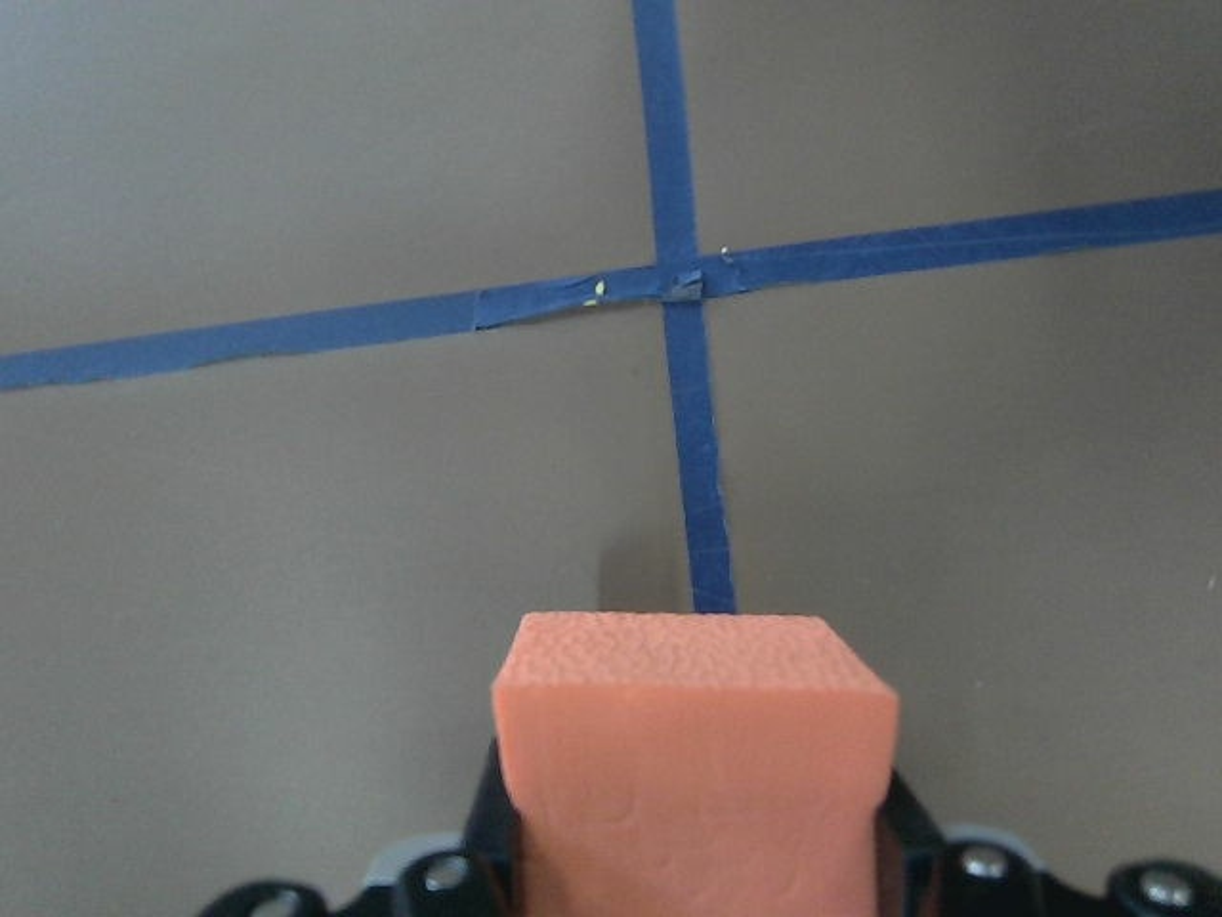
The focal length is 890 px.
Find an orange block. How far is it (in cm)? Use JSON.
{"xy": [697, 759], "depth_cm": 11.9}
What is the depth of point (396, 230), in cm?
21.4
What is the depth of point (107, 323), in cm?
22.1
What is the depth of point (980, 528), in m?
0.20
